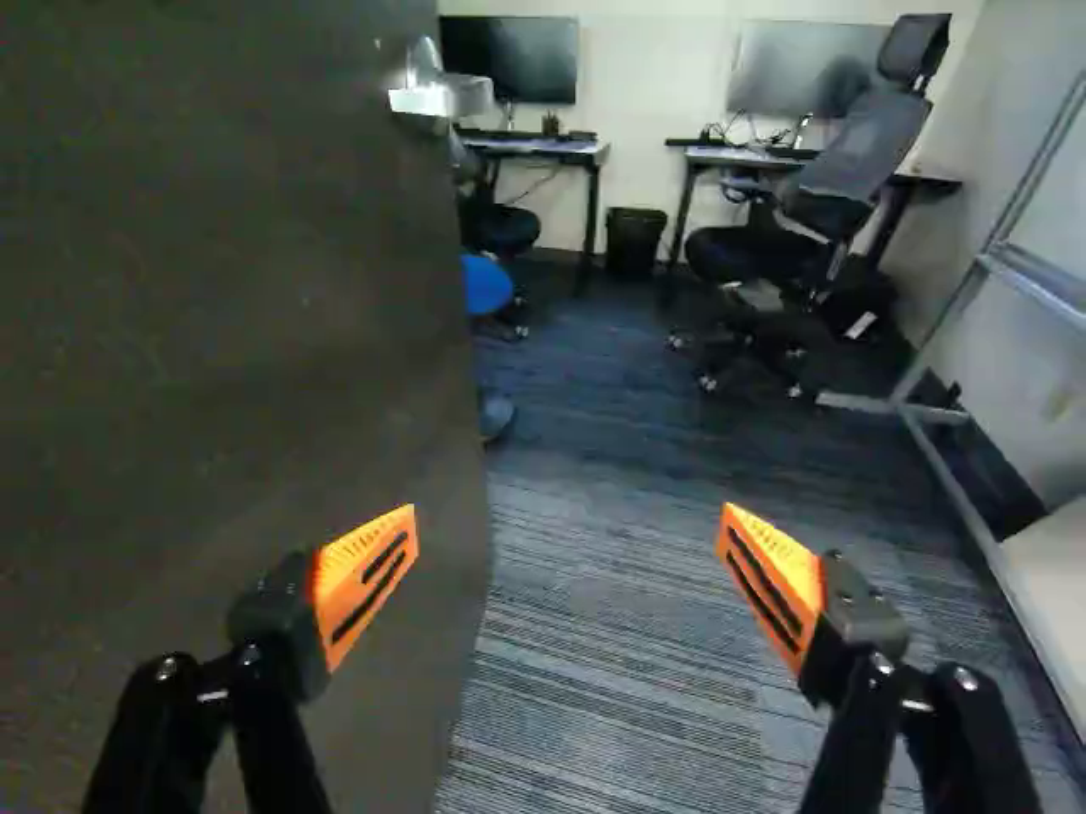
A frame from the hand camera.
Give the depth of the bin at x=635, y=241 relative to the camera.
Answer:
Around 250.1 centimetres.
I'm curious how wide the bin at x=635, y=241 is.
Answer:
Probably around 31.8 centimetres.
